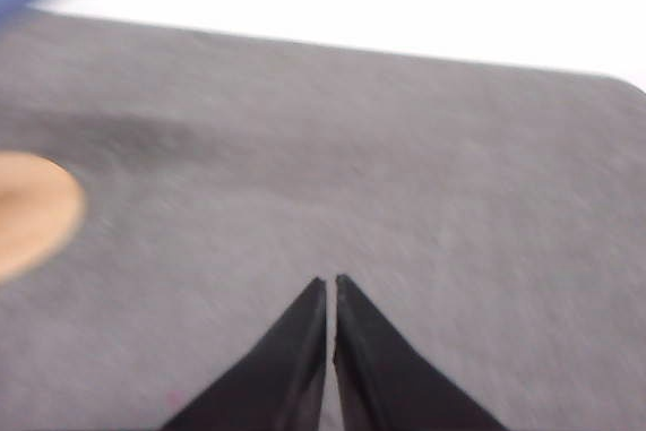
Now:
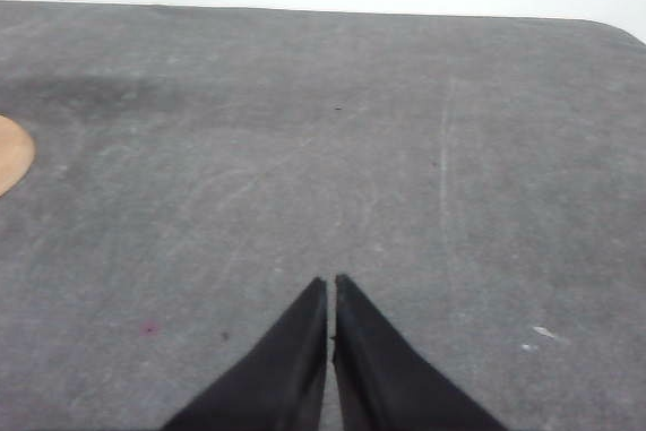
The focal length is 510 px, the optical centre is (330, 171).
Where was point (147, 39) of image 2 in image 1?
[187, 73]
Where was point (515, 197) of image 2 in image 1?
[507, 287]
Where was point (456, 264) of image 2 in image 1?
[444, 357]
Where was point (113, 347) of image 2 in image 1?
[144, 415]
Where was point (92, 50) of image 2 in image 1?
[136, 83]
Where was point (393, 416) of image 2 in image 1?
on the gripper
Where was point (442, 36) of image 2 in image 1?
[466, 89]
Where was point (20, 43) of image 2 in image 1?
[71, 70]
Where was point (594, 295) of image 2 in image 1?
[561, 402]
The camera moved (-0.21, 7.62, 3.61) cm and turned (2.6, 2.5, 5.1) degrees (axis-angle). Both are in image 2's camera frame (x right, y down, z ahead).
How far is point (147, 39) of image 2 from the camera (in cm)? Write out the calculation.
In image 1: (187, 73)
Lens distortion: small
With the camera's turn undone = (187, 73) rotated by (-2.6, -2.5, -5.1) degrees = (157, 110)
Disparity in y = 110 − 39 = 71 px
Pixels from centre = 110 − 171 = -61 px
Depth = (focal length × move down − pixels from centre × move ahead) / disparity = (510 × 7.62 − (-61) × 3.61) / 71 = (3886.2 − (-220.21)) / 71 = 4106.41 / 71 = 57.8 cm
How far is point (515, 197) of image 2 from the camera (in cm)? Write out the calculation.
In image 1: (507, 287)
Lens distortion: small
With the camera's turn undone = (507, 287) rotated by (-2.6, -2.5, -5.1) degrees = (495, 294)
Disparity in y = 294 − 197 = 97 px
Pixels from centre = 294 − 171 = 123 px
Depth = (focal length × move down − pixels from centre × move ahead) / disparity = (510 × 7.62 − 123 × 3.61) / 97 = (3886.2 − 444.03) / 97 = 3442.17 / 97 = 35.5 cm
